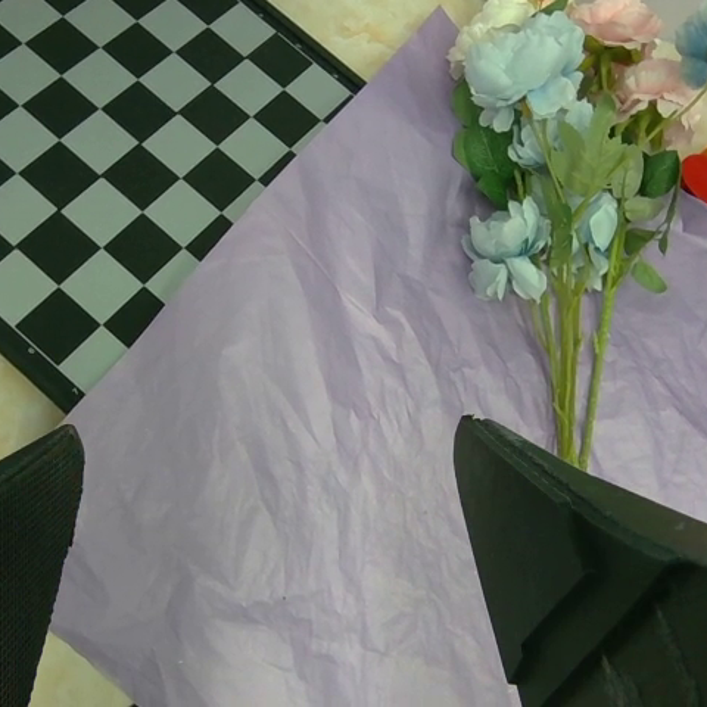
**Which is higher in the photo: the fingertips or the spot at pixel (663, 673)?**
the fingertips

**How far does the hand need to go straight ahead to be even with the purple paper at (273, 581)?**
5.2 centimetres

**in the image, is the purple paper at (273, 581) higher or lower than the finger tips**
lower

